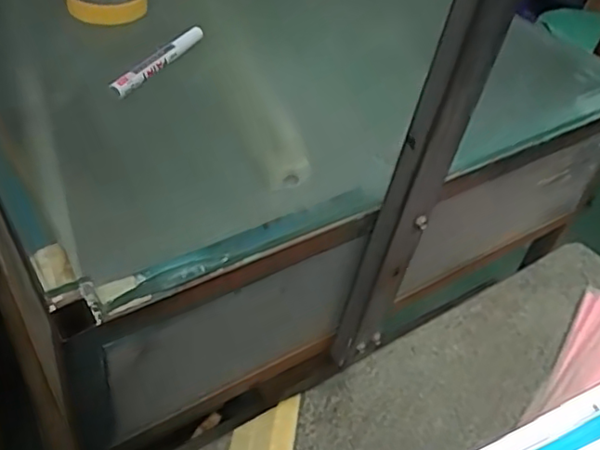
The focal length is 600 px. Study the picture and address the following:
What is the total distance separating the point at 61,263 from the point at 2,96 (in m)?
0.349

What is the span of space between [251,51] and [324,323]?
30.3 centimetres

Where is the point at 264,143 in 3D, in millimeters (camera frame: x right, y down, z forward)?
(-42, -96, 704)

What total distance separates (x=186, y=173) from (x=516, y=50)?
39.2cm

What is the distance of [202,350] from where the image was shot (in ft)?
1.569

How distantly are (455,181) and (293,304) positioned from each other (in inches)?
7.25

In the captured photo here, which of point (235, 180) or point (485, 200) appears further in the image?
point (235, 180)

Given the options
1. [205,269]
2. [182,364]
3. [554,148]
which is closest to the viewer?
[205,269]

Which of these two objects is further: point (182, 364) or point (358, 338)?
point (358, 338)

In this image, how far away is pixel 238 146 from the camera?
0.699 m

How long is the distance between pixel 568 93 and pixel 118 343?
53.3cm

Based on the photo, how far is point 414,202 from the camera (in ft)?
1.567

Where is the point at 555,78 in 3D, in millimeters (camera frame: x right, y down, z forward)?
(275, -160, 682)

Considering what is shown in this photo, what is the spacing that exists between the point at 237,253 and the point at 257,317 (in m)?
0.097

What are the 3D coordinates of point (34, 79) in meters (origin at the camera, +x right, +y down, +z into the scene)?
(-0.296, -0.162, 0.637)

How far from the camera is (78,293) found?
1.254 ft

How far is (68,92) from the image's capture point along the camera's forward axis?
652 millimetres

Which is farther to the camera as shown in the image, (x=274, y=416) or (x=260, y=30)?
(x=260, y=30)

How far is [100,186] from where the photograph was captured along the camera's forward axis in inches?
26.27

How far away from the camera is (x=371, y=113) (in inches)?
28.12

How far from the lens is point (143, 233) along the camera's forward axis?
0.699 m

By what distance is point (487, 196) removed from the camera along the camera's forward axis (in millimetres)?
649

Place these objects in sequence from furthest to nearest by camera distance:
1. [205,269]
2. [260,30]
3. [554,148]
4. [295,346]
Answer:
1. [260,30]
2. [554,148]
3. [295,346]
4. [205,269]
